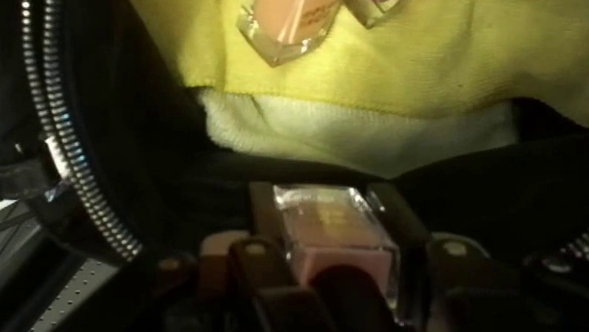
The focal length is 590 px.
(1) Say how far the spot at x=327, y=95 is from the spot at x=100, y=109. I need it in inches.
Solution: 4.3 in.
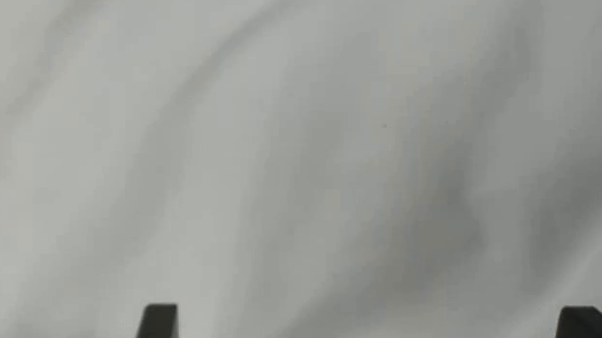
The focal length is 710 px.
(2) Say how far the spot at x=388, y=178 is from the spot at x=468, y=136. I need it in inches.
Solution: 1.2 in.
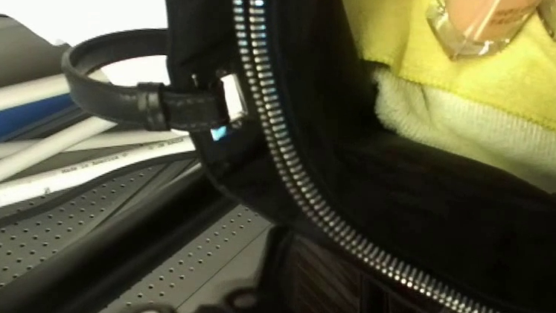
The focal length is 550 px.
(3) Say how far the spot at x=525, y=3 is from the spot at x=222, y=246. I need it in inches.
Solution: 37.1 in.
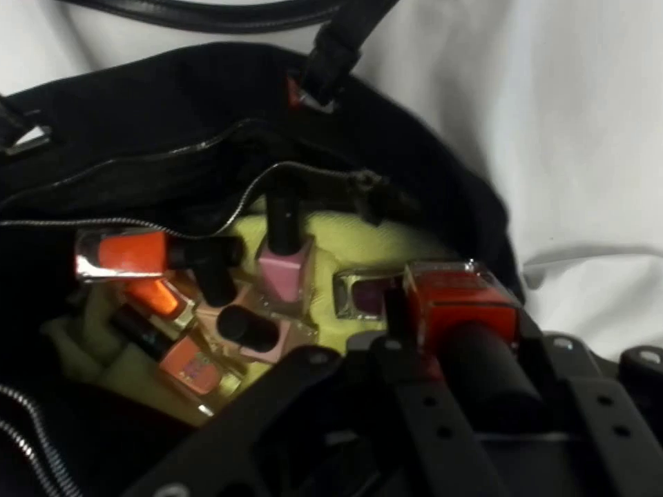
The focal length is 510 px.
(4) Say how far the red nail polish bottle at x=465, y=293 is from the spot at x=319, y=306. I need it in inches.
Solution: 6.2 in.
